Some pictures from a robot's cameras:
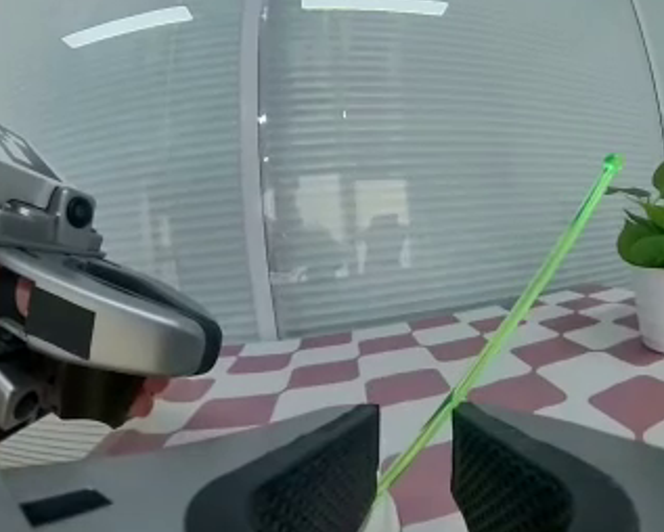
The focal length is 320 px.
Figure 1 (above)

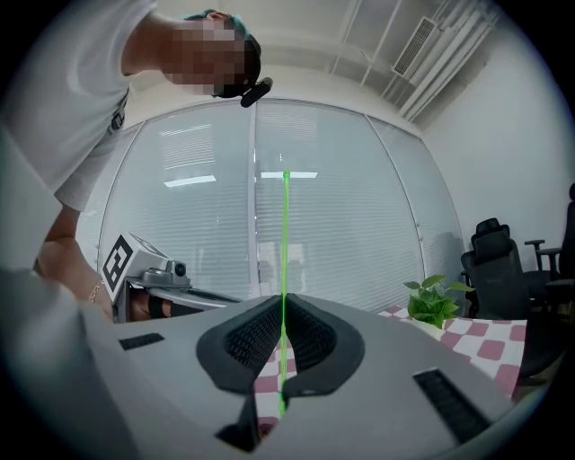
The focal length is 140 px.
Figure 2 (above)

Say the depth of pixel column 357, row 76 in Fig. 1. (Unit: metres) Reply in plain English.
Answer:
From where the picture was taken, pixel column 357, row 76 in Fig. 1 is about 0.550 meters away.
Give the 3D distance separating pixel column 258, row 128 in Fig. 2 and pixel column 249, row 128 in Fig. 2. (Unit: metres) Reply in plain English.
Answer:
Pixel column 258, row 128 in Fig. 2 and pixel column 249, row 128 in Fig. 2 sit about 0.061 meters from each other.
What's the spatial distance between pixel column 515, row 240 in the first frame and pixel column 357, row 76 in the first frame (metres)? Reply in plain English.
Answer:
The straight-line distance between pixel column 515, row 240 in the first frame and pixel column 357, row 76 in the first frame is 0.465 meters.
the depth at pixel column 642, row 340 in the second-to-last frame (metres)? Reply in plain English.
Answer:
The depth of pixel column 642, row 340 in the second-to-last frame is 0.253 meters.
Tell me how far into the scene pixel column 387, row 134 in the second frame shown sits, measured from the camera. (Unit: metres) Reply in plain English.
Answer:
Pixel column 387, row 134 in the second frame shown lies at roughly 1.022 meters from the camera.
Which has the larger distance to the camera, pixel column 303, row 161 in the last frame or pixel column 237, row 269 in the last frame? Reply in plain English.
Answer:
Comparing pixel column 237, row 269 in the last frame and pixel column 303, row 161 in the last frame, the more distant object is pixel column 303, row 161 in the last frame.
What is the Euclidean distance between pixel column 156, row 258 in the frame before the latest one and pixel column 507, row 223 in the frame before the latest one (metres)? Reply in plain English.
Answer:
Between pixel column 156, row 258 in the frame before the latest one and pixel column 507, row 223 in the frame before the latest one, the distance is 0.696 meters.
